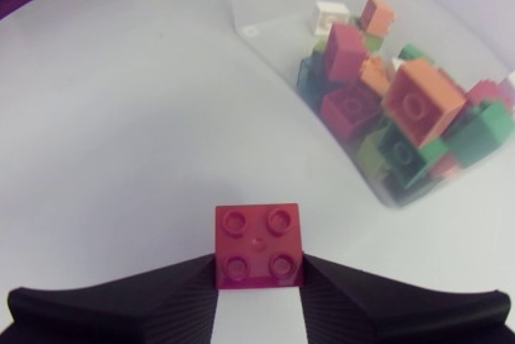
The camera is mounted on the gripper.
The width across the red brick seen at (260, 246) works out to 3.0 centimeters.
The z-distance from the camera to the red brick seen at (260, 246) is 9.9 centimeters.
